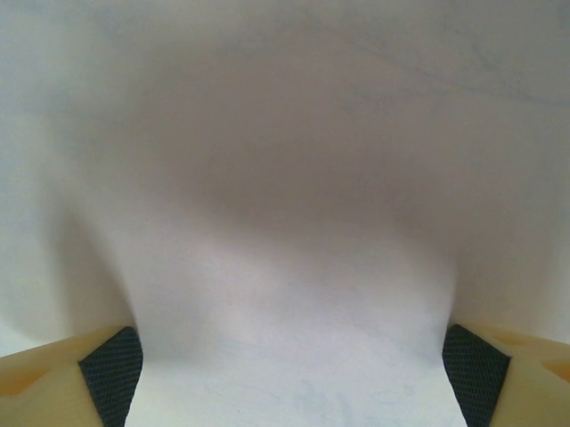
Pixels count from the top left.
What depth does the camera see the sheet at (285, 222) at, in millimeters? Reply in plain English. Its depth is about 85mm.
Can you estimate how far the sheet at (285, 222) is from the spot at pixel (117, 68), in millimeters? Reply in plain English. Close to 51mm.
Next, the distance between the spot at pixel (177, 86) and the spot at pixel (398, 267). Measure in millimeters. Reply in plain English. Around 67mm, point to point.
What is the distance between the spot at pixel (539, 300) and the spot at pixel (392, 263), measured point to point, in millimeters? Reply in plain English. Somewhere around 40mm.
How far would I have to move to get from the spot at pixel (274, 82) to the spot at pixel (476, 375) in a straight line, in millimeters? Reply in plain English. roughly 80mm
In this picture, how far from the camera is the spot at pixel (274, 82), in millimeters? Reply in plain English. 75mm from the camera.
